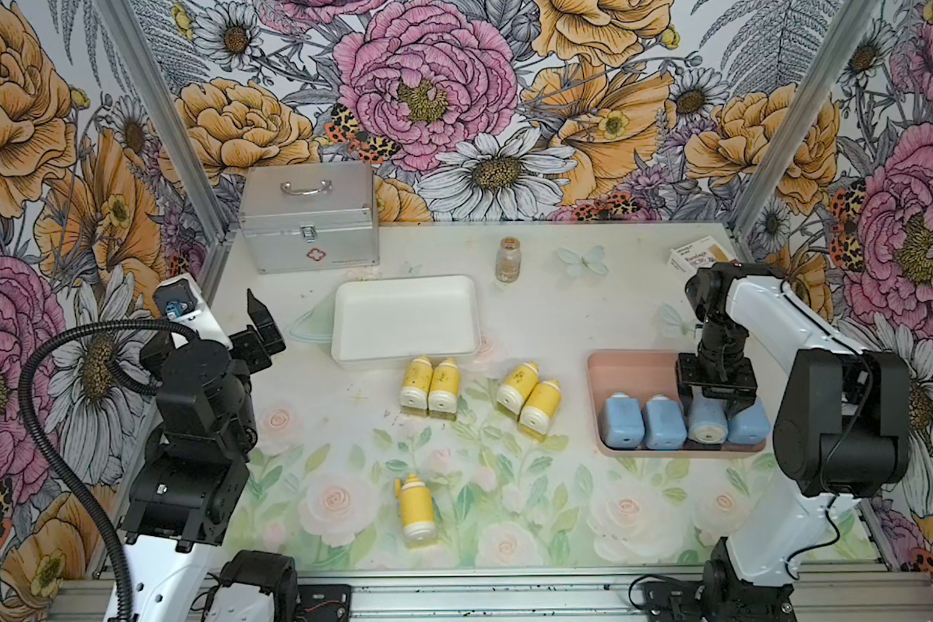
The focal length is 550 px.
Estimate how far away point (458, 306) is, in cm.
110.6
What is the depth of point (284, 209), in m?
1.066
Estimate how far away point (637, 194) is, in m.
1.224
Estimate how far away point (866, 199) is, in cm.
89.8
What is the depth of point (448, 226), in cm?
128.4
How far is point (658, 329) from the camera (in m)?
1.074
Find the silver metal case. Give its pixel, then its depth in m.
(292, 217), 1.058 m
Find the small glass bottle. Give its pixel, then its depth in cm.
(508, 258), 111.1 cm
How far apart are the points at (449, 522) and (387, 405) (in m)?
0.225
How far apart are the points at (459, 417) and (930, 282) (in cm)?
72.7
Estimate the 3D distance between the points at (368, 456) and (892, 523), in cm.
82.9
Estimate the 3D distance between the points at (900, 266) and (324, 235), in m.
0.971
